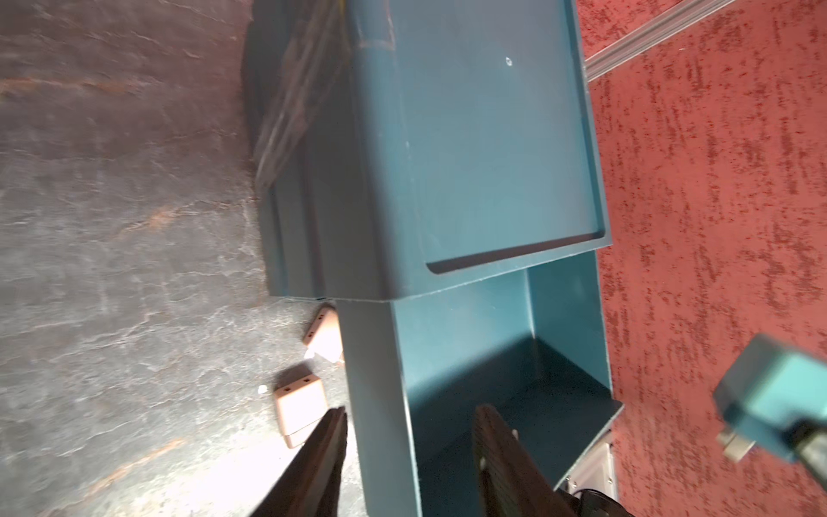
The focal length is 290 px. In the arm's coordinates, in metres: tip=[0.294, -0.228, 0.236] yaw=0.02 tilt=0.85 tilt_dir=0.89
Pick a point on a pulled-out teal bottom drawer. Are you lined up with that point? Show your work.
Pulled-out teal bottom drawer: at (501, 340)
Spot straight below the gripper: (270, 344)
Error right in the picture ≈ 0.140 m
Error up in the picture ≈ 0.007 m
Picture right, in the arm's axes = (cos(yaw), sin(yaw)) = (cos(0.02), sin(0.02)) = (1.000, 0.020)
Picture up, in the arm's axes = (-sin(yaw), cos(yaw)) = (-0.020, 1.000)
Move = error right * picture right + error up * picture up = 0.140 * (1.000, 0.020) + 0.007 * (-0.020, 1.000) = (0.140, 0.010) m
Goal = tip + move = (0.294, -0.228) + (0.140, 0.010) = (0.434, -0.218) m
Length of the move = sqrt(0.140^2 + 0.010^2) = 0.140 m
Lined up (within 0.02 m)? 0.140 >= 0.02, so no
